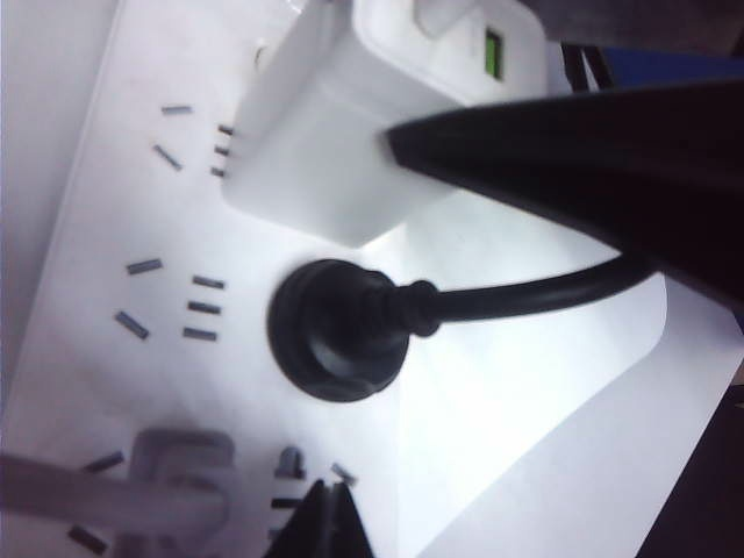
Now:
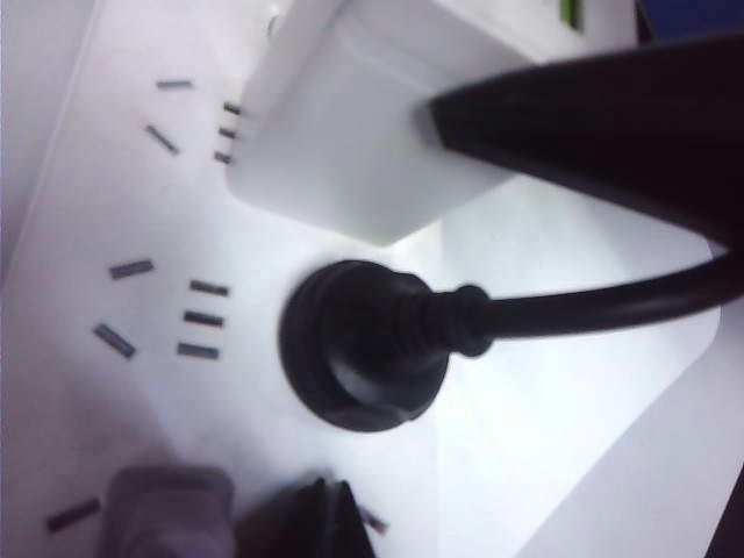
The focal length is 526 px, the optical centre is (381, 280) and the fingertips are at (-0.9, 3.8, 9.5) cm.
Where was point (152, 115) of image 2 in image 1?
[159, 137]
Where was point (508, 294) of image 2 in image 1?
[455, 287]
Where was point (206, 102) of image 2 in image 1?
[203, 125]
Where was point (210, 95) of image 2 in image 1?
[207, 119]
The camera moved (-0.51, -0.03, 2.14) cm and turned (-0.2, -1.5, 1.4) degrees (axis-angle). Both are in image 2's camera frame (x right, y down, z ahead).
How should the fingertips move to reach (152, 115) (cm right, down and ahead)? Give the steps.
Match in image 1: (159, 137)
Lens distortion: small
Without the rotation = (159, 137) rotated by (0.2, 1.5, -1.4) degrees = (171, 142)
Disparity in y = 142 - 115 = 27 px
Pixels from centre = 142 - 280 = -138 px
Depth = (focal length * move down - pixels from centre * move ahead) / disparity = (526 * (-0.03) - (-138) * 2.14) / 27 = (-15.78 - (-295.32)) / 27 = 279.54 / 27 = 10.4 cm
Right of the camera = (x - centre x) * depth / focal length = (152 - 381) * 10.4 / 526 = -4.5 cm
Down from the camera = (y - centre y) * depth / focal length = (115 - 280) * 10.4 / 526 = -3.3 cm
Offset = (right, down, depth) - fingertips = (-4.5, -3.3, 10.4) - (-0.9, 3.8, 9.5) = (-3.6, -7.1, 0.9) cm
Between the fingers? no
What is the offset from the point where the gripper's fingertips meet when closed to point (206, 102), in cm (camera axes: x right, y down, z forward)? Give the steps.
Match in image 1: (203, 125)
Lens distortion: small
Without the rotation = (203, 125) rotated by (0.2, 1.5, -1.4) degrees = (214, 129)
Disparity in y = 129 - 102 = 27 px
Pixels from centre = 129 - 280 = -151 px
Depth = (focal length * move down - pixels from centre * move ahead) / disparity = (526 * (-0.03) - (-151) * 2.14) / 27 = (-15.78 - (-323.14)) / 27 = 307.36 / 27 = 11.4 cm
Right of the camera = (x - centre x) * depth / focal length = (206 - 381) * 11.4 / 526 = -3.8 cm
Down from the camera = (y - centre y) * depth / focal length = (102 - 280) * 11.4 / 526 = -3.9 cm
Offset = (right, down, depth) - fingertips = (-3.8, -3.9, 11.4) - (-0.9, 3.8, 9.5) = (-2.9, -7.7, 1.9) cm
Between the fingers? no
